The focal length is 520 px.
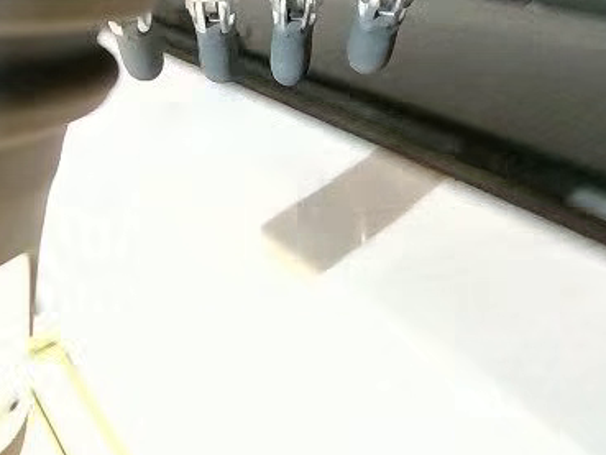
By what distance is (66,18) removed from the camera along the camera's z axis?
0.06m

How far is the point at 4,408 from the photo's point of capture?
8.7 cm

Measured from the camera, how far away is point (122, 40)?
0.16 metres

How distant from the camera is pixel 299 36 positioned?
0.592 ft

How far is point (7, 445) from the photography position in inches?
3.64

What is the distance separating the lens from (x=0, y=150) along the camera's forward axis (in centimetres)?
5.9

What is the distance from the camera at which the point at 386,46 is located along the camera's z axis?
172 millimetres

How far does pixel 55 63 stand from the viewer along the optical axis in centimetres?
5.9

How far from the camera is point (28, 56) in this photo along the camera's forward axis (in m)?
0.06
